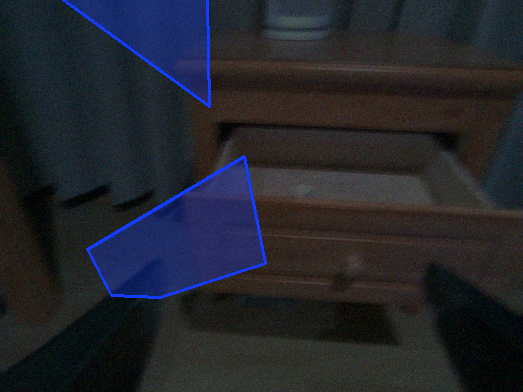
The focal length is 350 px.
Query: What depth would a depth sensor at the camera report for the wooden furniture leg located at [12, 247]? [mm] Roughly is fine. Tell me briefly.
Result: Approximately 586 mm.
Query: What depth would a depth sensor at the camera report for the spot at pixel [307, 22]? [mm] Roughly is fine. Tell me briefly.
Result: I'd estimate 632 mm.
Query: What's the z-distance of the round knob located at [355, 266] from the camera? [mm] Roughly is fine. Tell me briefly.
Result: Looks like 379 mm.
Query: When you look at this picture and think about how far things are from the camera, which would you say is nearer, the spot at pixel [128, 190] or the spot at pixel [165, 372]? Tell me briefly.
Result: The spot at pixel [165, 372] is closer to the camera.
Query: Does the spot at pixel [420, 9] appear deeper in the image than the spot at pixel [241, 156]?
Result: yep
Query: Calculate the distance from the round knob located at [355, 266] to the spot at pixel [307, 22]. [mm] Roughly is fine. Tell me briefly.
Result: About 466 mm, straight-line.
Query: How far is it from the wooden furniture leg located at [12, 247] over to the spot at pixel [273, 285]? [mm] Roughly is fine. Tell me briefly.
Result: The distance is about 469 mm.
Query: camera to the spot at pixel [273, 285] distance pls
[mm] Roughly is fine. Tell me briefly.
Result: I'd say 418 mm.
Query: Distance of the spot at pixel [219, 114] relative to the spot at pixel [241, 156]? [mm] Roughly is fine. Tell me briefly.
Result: Just about 130 mm.
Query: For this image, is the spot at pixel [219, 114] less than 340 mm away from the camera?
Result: nope
